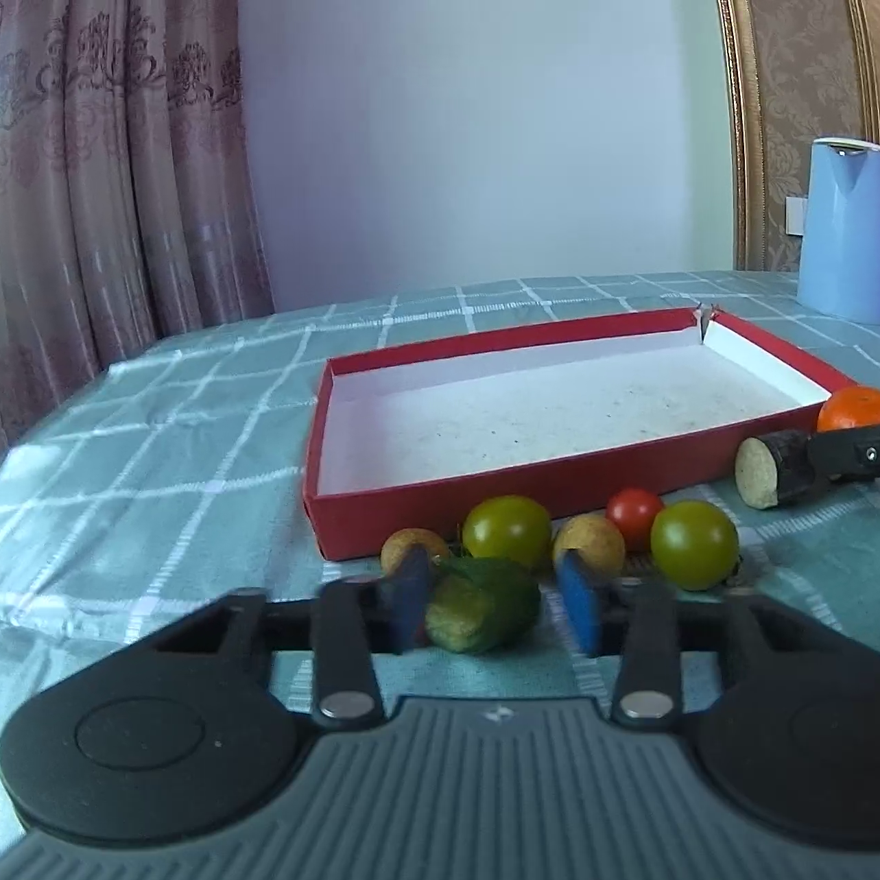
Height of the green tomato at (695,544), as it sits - 29 millimetres
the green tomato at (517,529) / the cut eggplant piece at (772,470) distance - 124 millimetres
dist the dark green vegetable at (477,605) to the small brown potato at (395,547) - 51 millimetres
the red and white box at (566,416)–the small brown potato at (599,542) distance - 151 millimetres
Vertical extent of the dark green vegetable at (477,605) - 32 millimetres
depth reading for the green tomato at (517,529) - 195 millimetres
